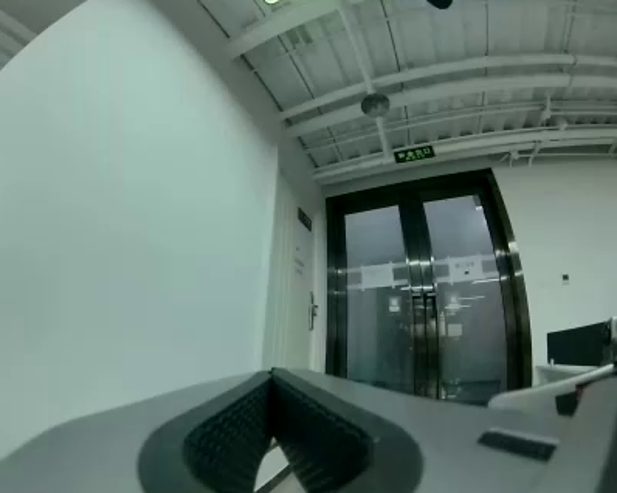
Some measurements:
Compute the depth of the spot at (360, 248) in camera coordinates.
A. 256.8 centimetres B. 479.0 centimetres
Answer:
A
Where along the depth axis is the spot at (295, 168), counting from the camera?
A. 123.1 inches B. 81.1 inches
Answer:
B
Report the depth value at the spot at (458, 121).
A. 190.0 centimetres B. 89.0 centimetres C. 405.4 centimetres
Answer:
A
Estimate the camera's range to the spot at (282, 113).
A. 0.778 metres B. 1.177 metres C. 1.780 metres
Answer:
C
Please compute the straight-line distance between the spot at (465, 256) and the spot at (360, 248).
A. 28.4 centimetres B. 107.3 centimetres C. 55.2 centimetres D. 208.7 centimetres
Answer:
B
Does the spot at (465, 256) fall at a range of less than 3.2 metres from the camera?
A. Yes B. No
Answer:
A
